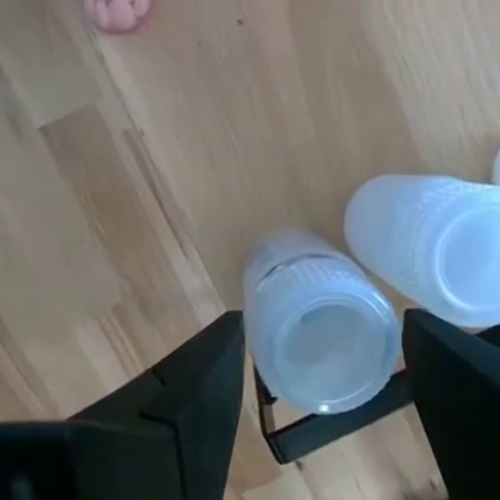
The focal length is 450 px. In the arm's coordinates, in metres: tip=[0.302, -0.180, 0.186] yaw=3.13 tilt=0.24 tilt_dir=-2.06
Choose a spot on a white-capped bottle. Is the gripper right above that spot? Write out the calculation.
White-capped bottle: at (320, 338)
Where the gripper would land: (331, 326)
Error right in the image ≈ -0.004 m
Error up in the image ≈ -0.001 m
Image right, in the arm's axes = (cos(yaw), sin(yaw)) = (cos(3.13), sin(3.13)) = (-1.000, 0.012)
Image up, in the arm's axes = (-sin(yaw), cos(yaw)) = (-0.012, -1.000)
Move = error right × image right + error up × image up = -0.004 × (-1.000, 0.012) + (-0.001) × (-0.012, -1.000) = (0.004, 0.001) m
Target = tip + move = (0.302, -0.180) + (0.004, 0.001) = (0.306, -0.179) m
Distance to move = √(0.004² + 0.001²) = 0.004 m
Lined up (within 0.02 m)? 0.004 < 0.02, so yes
